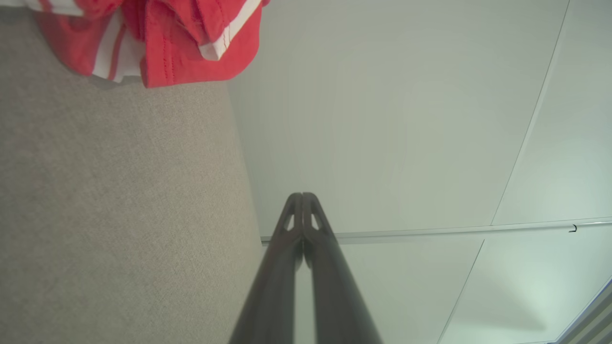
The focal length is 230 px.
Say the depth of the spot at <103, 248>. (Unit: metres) 0.149 metres.
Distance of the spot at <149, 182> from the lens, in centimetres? I'd say 19.1 centimetres.
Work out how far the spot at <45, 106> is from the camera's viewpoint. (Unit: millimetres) It's 116 millimetres away.
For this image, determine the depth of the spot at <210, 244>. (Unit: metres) It's roughly 0.286 metres from the lens.
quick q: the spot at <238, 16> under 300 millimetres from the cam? Yes
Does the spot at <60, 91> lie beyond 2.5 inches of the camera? Yes
